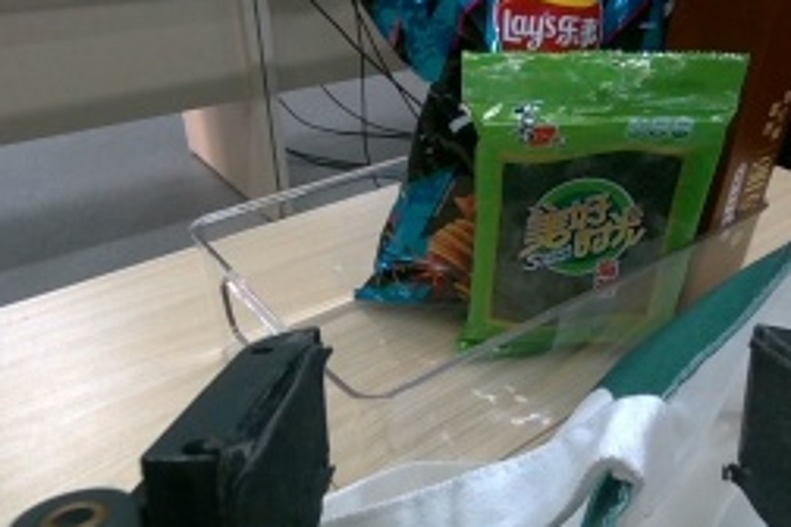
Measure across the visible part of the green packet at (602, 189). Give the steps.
Actual span: about 12.3 cm
Endpoints: (601, 338), (604, 52)
Span in the image = sqrt((604 - 601)^2 + (338 - 52)^2) = 286 px
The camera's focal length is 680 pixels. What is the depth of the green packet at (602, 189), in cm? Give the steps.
Depth = focal length * actual span / span in the image = 680 * 12.3 / 286 = 29.2 cm
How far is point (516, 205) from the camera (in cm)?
30.2
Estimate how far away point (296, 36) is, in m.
1.539
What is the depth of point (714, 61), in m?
0.277
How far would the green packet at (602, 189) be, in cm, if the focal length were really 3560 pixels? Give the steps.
Depth = focal length * actual span / span in the image = 3560 * 12.3 / 286 = 153.1 cm
